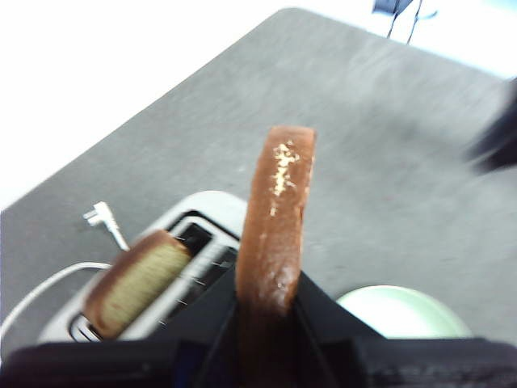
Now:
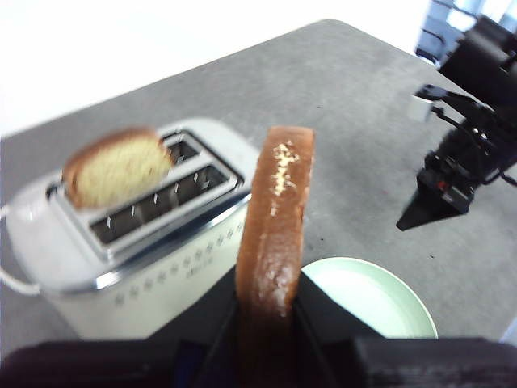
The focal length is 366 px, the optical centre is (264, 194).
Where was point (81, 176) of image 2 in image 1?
[103, 310]
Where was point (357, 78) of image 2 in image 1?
[331, 73]
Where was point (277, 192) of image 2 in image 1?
moved
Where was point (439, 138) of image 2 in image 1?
[428, 126]
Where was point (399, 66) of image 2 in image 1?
[369, 50]
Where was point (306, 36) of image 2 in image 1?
[268, 33]
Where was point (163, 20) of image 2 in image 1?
[121, 60]
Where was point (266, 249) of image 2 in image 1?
moved
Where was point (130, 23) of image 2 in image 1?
[88, 74]
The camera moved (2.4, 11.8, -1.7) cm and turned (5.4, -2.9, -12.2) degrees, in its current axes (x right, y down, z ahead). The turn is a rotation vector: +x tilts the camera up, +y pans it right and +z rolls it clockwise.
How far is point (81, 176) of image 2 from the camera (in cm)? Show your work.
In image 1: (103, 310)
Lens distortion: small
Without the rotation = (103, 310) rotated by (-5.4, 2.9, 12.2) degrees = (96, 310)
Parallax in y = 310 − 176 = 134 px
Pixels from centre = 310 − 194 = 116 px
Depth = (focal length × move down − pixels from centre × move ahead) ÷ parallax = (366 × 11.8 − 116 × (-1.7)) ÷ 134 = (4318.8 − (-197.2)) ÷ 134 = 4516 ÷ 134 = 33.7 cm
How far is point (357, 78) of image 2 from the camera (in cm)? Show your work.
In image 1: (331, 73)
Lens distortion: small
Without the rotation = (331, 73) rotated by (-5.4, 2.9, 12.2) degrees = (369, 127)
Parallax in y = 127 − 78 = 49 px
Pixels from centre = 127 − 194 = -67 px
Depth = (focal length × move down − pixels from centre × move ahead) ÷ parallax = (366 × 11.8 − (-67) × (-1.7)) ÷ 49 = (4318.8 − 113.9) ÷ 49 = 4204.9 ÷ 49 = 85.8 cm
